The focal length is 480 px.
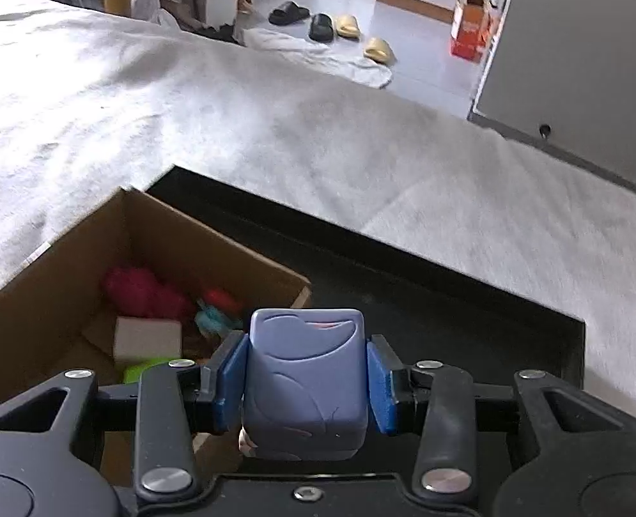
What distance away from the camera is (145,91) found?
2.143ft

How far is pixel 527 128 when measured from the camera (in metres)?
1.579

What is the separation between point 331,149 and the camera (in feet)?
1.954

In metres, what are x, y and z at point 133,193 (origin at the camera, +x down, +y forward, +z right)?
(-0.045, 0.320, -0.132)

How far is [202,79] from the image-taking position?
693 millimetres

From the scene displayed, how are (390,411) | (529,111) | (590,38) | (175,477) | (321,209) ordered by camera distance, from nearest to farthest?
(175,477), (390,411), (321,209), (590,38), (529,111)

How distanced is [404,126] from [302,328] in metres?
0.577

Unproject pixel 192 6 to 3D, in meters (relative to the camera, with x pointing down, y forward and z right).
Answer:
(-1.047, 1.737, -0.525)

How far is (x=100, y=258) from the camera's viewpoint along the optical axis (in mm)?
329

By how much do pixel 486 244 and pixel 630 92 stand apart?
1300mm

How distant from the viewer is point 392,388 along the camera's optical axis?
98 millimetres

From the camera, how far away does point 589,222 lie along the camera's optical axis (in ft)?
1.824

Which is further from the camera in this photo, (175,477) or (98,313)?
(98,313)

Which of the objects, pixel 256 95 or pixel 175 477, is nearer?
pixel 175 477

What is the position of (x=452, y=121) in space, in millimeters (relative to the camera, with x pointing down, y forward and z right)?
(-207, 686, 208)

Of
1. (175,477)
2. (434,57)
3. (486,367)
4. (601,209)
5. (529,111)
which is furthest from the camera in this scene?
(434,57)

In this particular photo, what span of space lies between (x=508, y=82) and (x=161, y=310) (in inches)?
61.15

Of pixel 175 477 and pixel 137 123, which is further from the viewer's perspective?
pixel 137 123

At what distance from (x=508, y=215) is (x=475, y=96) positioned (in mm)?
1352

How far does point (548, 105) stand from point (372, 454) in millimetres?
1555

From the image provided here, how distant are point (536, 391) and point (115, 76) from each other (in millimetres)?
766

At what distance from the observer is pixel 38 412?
75mm

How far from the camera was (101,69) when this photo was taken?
27.04 inches
